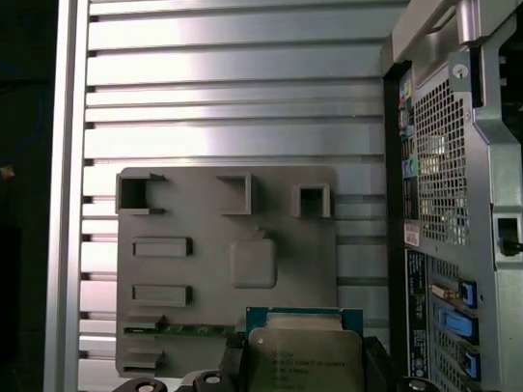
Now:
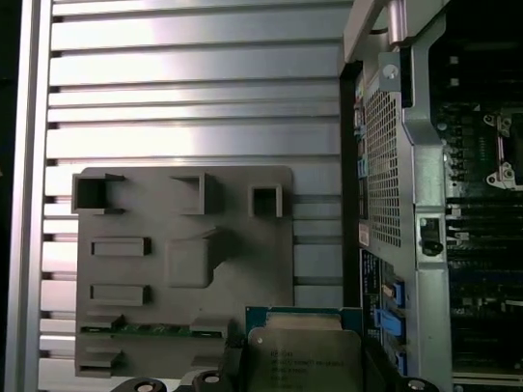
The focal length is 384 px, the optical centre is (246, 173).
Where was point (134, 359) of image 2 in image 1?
[176, 360]
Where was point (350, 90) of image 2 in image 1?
[394, 90]
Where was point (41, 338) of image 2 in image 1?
[81, 339]
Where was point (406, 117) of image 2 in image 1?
[477, 116]
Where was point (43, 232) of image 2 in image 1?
[82, 232]
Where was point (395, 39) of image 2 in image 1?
[466, 38]
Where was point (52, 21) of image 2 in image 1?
[89, 21]
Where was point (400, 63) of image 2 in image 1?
[470, 62]
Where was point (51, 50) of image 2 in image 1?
[88, 50]
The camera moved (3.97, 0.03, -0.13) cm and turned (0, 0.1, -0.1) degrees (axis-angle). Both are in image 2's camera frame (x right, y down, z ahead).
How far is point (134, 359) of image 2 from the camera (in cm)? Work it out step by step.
Match in image 1: (176, 360)
Lens distortion: small
Corrected for the turn = (176, 360) rotated by (0, -0.1, 0.1) degrees = (175, 360)
Parallax in x = 175 - 134 = 41 px
Pixels from centre = 175 - 246 = -71 px
Depth = (focal length × move right - pixels from centre × move ahead) / parallax = (384 × 3.97 - (-71) × (-0.13)) / 41 = (1524.48 - 9.23) / 41 = 1515.25 / 41 = 37.0 cm
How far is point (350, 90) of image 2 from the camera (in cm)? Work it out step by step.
Match in image 1: (394, 90)
Lens distortion: small
Corrected for the turn = (394, 90) rotated by (0, -0.1, 0.1) degrees = (393, 90)
Parallax in x = 393 - 350 = 43 px
Pixels from centre = 393 - 246 = 147 px
Depth = (focal length × move right - pixels from centre × move ahead) / parallax = (384 × 3.97 - 147 × (-0.13)) / 43 = (1524.48 - (-19.11)) / 43 = 1543.59 / 43 = 35.9 cm
